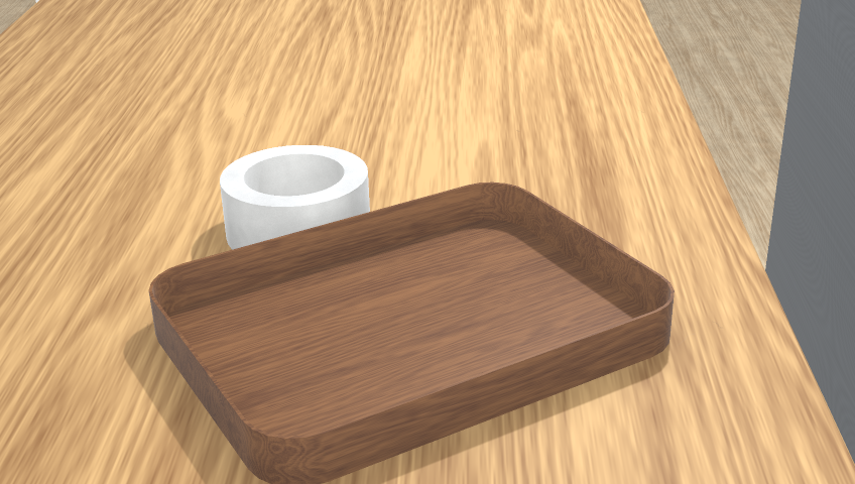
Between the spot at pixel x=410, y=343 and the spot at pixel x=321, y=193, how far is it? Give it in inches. 6.1 in
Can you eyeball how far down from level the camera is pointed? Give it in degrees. 28 deg
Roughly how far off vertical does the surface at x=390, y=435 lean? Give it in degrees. 0 deg
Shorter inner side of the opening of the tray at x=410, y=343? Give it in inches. 8.5 in
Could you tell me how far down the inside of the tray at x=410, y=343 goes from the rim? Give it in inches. 1.2 in
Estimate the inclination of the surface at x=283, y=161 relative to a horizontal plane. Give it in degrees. 90 deg
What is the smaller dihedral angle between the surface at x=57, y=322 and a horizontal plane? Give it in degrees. 0 deg
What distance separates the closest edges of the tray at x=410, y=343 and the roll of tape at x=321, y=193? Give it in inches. 0.2 in
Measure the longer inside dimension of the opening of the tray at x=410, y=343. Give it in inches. 11.4 in
